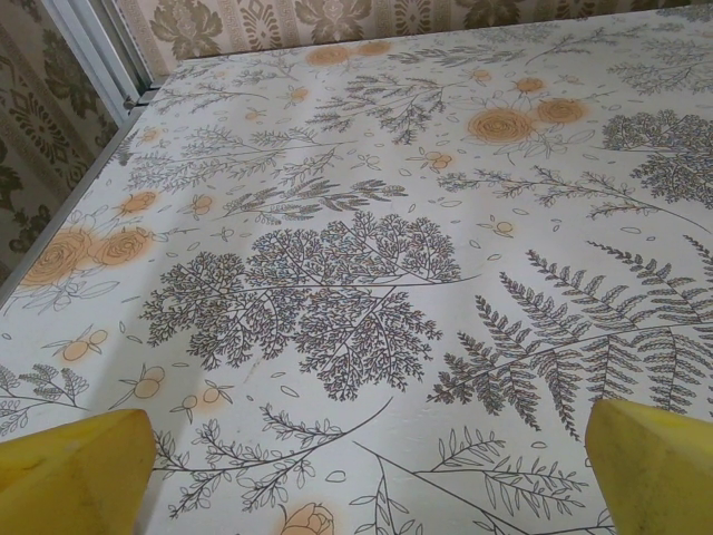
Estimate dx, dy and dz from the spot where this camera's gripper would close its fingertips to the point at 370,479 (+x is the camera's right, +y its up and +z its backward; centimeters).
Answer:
(0.2, -3.9, -5.7)

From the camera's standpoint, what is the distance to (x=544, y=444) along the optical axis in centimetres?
15.1

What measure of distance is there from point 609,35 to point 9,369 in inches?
17.85

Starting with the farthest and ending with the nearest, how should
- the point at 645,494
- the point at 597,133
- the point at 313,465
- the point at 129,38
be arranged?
the point at 129,38 → the point at 597,133 → the point at 313,465 → the point at 645,494

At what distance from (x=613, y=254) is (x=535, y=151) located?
86 mm

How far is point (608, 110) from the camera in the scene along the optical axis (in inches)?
10.82

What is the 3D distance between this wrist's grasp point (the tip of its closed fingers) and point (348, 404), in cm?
7.9

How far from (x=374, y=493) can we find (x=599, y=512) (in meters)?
0.072

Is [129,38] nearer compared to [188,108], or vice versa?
[188,108]

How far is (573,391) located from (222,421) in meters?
0.136

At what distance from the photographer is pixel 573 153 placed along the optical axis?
0.827 ft

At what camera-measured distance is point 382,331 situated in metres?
0.189

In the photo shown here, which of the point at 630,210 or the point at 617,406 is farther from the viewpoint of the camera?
the point at 630,210

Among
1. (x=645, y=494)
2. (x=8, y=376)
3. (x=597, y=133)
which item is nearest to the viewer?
(x=645, y=494)

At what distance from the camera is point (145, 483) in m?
0.092

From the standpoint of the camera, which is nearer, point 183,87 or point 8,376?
point 8,376

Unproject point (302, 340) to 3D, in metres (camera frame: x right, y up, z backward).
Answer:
(-0.026, -0.032, -0.191)

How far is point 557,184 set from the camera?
0.774 feet

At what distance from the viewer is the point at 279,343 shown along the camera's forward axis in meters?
0.192

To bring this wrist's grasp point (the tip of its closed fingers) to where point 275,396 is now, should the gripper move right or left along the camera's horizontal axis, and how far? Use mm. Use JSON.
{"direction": "left", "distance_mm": 36}

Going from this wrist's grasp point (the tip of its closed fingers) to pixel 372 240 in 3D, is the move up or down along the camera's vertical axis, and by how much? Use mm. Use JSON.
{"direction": "up", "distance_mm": 49}

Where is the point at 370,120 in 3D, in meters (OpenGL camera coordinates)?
(0.007, 0.103, -0.302)

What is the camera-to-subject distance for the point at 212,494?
0.154m

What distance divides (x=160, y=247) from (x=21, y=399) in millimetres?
95

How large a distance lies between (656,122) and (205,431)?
0.300 m

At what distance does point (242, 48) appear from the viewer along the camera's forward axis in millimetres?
421

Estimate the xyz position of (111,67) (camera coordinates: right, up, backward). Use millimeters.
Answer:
(-235, 190, -407)
